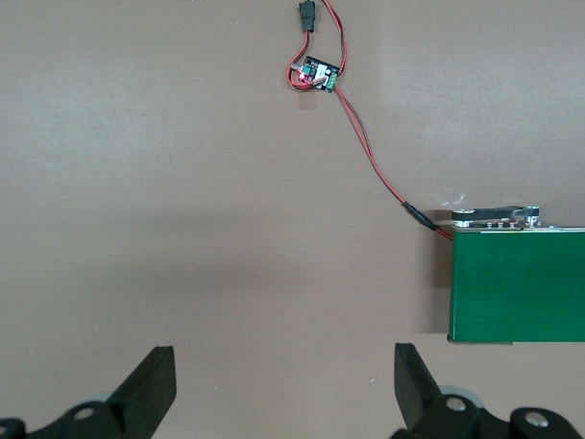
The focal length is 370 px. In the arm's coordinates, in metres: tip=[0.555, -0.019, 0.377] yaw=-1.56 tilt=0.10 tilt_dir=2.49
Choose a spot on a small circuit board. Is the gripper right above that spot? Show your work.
Small circuit board: pixel (317, 71)
Where the gripper would land: (319, 211)
Error right in the image ≈ 0.001 m
Error up in the image ≈ 0.195 m
Image right, in the arm's axes = (cos(yaw), sin(yaw)) = (cos(-1.56), sin(-1.56)) = (0.011, -1.000)
Image up, in the arm's axes = (-sin(yaw), cos(yaw)) = (1.000, 0.011)
Move = error right · image right + error up · image up = 0.001 · (0.011, -1.000) + 0.195 · (1.000, 0.011) = (0.195, 0.001) m
Goal = tip + move = (0.555, -0.019) + (0.195, 0.001) = (0.750, -0.018) m
Length of the move = √(0.195² + 0.001²) = 0.195 m
Lined up (within 0.02 m)? 0.195 ≥ 0.02, so no
